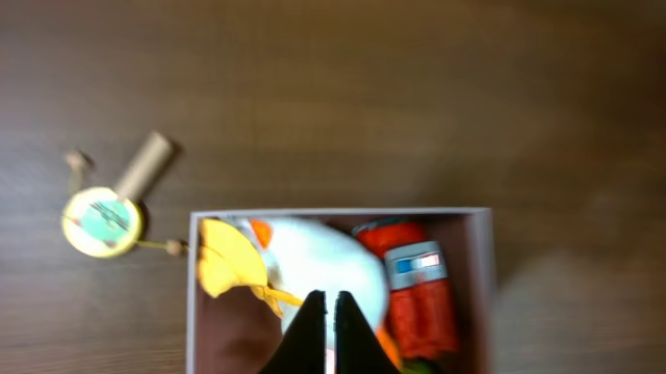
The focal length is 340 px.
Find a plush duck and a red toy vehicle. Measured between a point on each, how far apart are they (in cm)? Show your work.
Plush duck: at (281, 255), depth ~ 20.8 cm
Red toy vehicle: at (421, 321), depth ~ 23.8 cm
Difference across the image ~ 10.8 cm
Depth difference = 23.8 - 20.8 = 3.0 cm
Distance = sqrt(difference across the image**2 + depth difference**2) = sqrt(10.8**2 + 3.0**2) = 11.2 cm
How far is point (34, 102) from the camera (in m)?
0.258
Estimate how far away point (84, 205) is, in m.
0.249
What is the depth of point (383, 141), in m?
0.323
